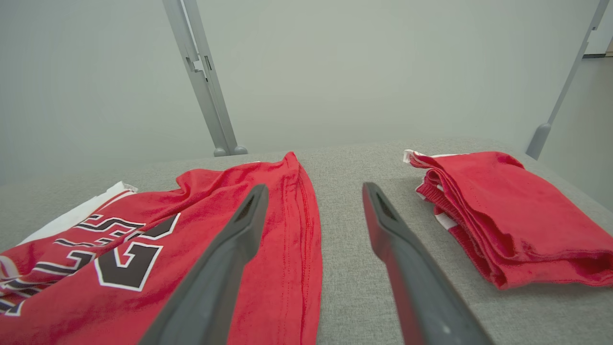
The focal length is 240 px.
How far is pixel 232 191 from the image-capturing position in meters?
0.294

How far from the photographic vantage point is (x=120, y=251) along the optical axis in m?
0.212

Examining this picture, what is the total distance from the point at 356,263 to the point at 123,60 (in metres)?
0.760

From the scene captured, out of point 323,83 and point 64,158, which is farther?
point 64,158

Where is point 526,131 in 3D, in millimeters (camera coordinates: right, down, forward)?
(673, -123, 699)

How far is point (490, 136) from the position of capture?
2.328ft

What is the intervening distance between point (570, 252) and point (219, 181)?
0.347 meters

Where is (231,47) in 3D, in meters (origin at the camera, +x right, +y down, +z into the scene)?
(-0.186, -0.315, 0.593)

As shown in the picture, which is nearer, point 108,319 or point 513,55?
point 108,319

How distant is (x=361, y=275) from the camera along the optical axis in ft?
0.685

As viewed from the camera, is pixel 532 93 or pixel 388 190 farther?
pixel 532 93

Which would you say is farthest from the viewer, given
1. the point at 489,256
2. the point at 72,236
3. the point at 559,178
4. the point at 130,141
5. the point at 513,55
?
the point at 130,141

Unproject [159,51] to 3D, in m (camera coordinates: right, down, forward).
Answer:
(-0.374, -0.311, 0.598)

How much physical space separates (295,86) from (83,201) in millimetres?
510

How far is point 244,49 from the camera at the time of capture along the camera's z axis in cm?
59.5

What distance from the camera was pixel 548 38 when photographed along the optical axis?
559 mm

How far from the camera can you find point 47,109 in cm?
68.3

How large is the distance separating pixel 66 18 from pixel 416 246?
888mm

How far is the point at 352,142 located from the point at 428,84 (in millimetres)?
256

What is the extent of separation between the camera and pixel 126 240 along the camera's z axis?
23.1 cm

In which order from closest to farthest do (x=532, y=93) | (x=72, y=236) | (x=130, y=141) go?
1. (x=72, y=236)
2. (x=532, y=93)
3. (x=130, y=141)

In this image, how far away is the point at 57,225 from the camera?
28.0 cm

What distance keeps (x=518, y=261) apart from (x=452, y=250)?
57mm
